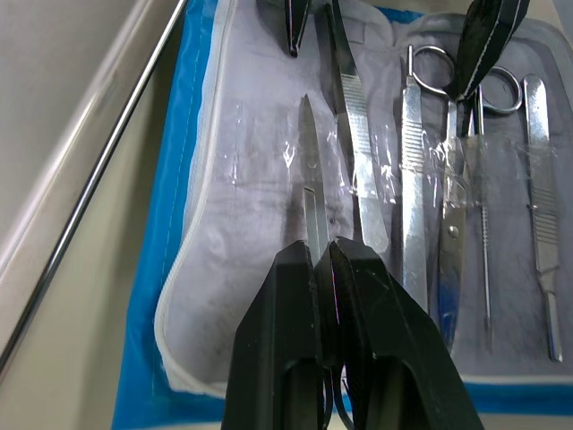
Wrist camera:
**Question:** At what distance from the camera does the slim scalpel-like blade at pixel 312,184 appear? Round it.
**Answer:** Around 13 centimeters.

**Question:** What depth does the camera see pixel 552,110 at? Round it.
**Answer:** Around 16 centimeters.

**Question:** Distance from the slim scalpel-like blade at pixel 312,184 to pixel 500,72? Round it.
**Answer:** Around 11 centimeters.

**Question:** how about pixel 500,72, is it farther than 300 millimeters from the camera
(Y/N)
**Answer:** N.

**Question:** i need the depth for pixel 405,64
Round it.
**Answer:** Around 16 centimeters.

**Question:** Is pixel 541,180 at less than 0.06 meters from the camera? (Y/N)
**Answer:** N.

